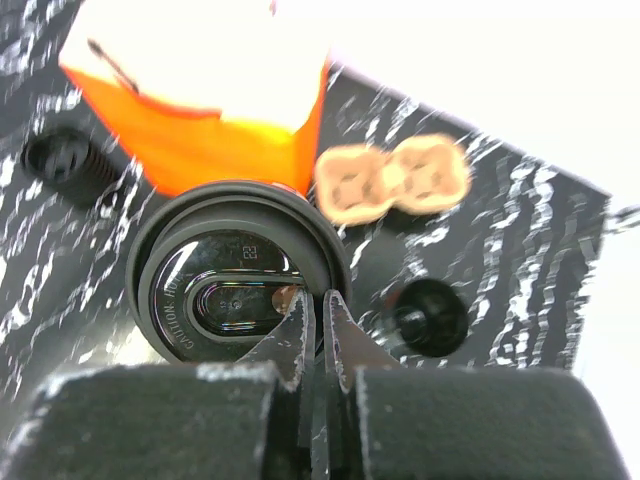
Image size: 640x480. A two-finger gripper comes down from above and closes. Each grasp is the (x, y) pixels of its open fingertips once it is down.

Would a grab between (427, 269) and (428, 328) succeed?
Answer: Yes

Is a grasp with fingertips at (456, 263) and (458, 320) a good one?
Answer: No

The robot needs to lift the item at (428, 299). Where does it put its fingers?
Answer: [[400, 358], [401, 278]]

